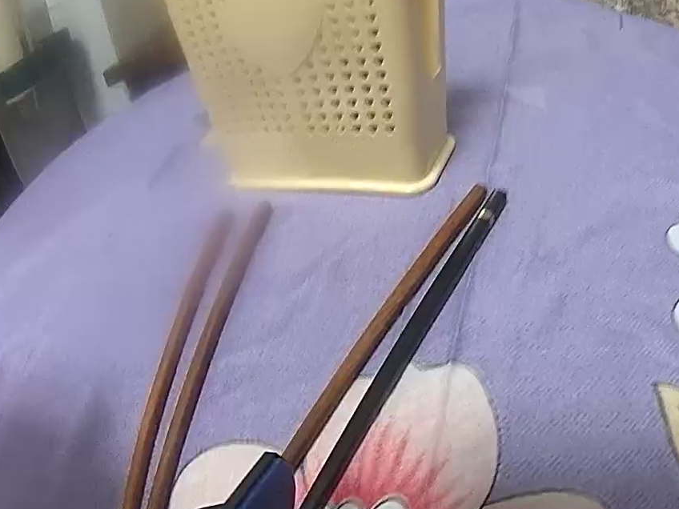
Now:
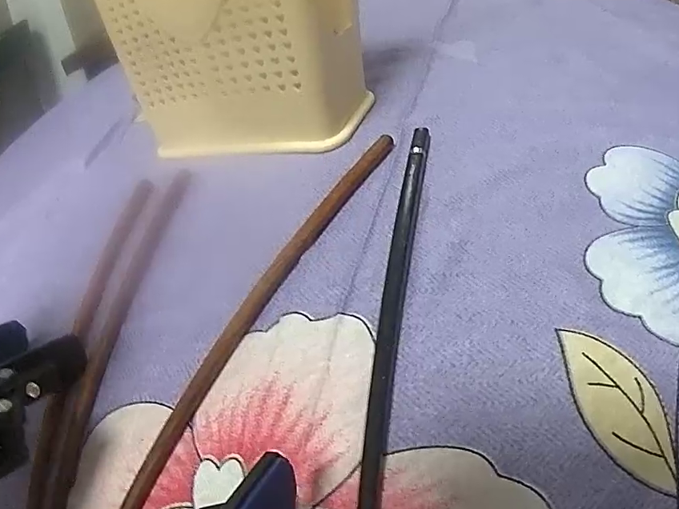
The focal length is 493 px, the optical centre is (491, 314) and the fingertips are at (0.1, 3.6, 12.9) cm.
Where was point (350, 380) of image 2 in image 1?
[466, 427]
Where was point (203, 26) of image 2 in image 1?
[295, 61]
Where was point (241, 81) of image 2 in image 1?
[331, 118]
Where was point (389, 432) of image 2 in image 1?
[508, 477]
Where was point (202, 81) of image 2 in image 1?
[288, 115]
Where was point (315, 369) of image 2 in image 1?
[430, 416]
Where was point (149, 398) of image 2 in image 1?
[251, 437]
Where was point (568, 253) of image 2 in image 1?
[657, 310]
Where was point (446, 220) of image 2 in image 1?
[543, 273]
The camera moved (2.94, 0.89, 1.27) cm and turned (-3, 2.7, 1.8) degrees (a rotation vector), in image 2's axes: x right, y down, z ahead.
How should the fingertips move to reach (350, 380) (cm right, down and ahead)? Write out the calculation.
Match in image 1: (466, 427)
Lens distortion: small
Corrected for the turn = (466, 427) rotated by (3, -2.7, -1.8) degrees = (446, 402)
Shift in x = 446 - 350 = 96 px
Pixels from centre = 446 - 491 = -45 px
Depth = (focal length * move right - pixels from centre * move ahead) / shift = (493 * 2.94 - (-45) * 1.27) / 96 = (1449.42 - (-57.15)) / 96 = 1506.57 / 96 = 15.7 cm
Right of the camera = (x - centre x) * depth / focal length = (350 - 491) * 15.7 / 493 = -4.5 cm
Down from the camera = (y - centre y) * depth / focal length = (380 - 314) * 15.7 / 493 = 2.1 cm
From the fingertips = (right, down, depth) - fingertips = (-4.5, 2.1, 15.7) - (0.1, 3.6, 12.9) = (-4.6, -1.5, 2.8) cm
If I closed now, would that point be between the fingertips? no
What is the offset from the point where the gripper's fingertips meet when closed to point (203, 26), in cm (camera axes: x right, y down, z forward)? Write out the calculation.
Match in image 1: (295, 61)
Lens distortion: too large to triangulate
Depth by eye ≈ 17.0 cm
Right of the camera ≈ -13.3 cm
Down from the camera ≈ -13.3 cm
From the fingertips = (right, down, depth) - fingertips = (-13.3, -13.3, 17.0) - (0.1, 3.6, 12.9) = (-13.4, -16.9, 4.1) cm
If I closed now, would that point be between the fingertips? no
